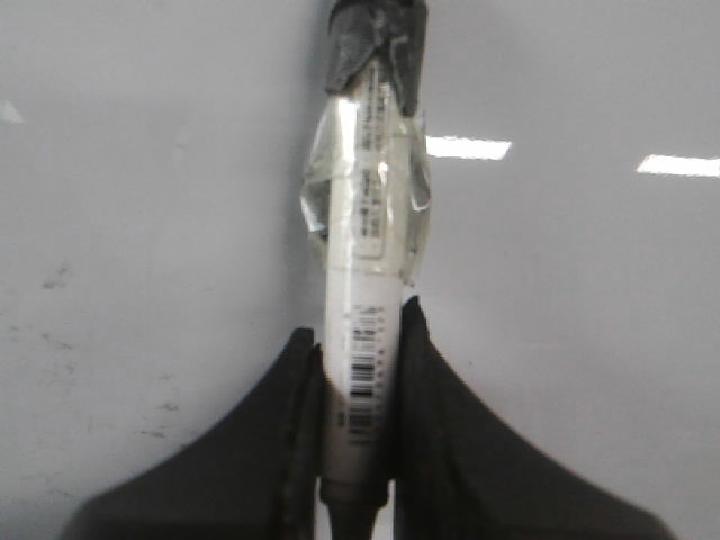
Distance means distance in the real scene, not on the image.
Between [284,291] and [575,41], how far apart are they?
94 millimetres

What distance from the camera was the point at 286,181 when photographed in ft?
0.43

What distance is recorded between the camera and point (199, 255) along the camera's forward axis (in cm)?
13.1

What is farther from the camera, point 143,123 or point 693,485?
point 693,485

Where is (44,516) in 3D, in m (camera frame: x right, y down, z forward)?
(-0.078, 0.067, 0.136)

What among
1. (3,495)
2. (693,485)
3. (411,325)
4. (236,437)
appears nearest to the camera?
(236,437)

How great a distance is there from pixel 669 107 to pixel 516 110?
0.04 metres

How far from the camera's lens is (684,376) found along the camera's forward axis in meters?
0.15

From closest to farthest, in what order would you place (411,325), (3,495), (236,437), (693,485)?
(236,437) → (411,325) → (3,495) → (693,485)

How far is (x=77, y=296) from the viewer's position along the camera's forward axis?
0.13 metres

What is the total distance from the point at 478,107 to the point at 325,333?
67mm

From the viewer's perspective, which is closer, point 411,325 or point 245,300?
point 411,325

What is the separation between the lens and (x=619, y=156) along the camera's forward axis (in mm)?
142

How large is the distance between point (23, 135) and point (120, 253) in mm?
33

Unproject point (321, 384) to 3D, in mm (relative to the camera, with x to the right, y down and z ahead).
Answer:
(-8, 27, 106)

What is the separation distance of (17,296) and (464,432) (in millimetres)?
106

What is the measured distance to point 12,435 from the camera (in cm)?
13.2

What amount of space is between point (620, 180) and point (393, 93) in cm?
7.0

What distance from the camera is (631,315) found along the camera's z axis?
0.15m

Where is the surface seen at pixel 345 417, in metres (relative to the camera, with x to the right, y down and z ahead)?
(-0.003, 0.032, 0.104)

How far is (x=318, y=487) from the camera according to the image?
10.5 centimetres

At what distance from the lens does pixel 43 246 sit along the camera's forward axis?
0.13 metres

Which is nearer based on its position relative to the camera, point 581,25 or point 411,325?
point 411,325
